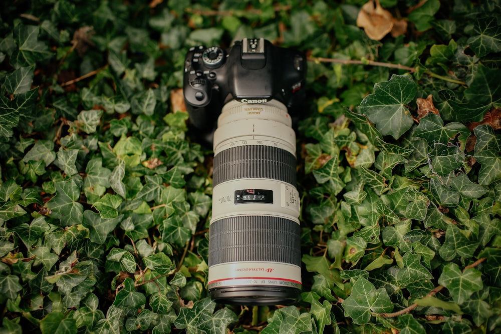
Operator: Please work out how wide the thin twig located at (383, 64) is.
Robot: ~0.4 cm
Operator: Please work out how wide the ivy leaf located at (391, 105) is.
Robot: ~6.2 cm
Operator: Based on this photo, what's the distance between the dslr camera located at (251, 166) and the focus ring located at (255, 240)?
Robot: ~7.3 cm
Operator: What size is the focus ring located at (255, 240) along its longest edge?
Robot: ~8.8 cm
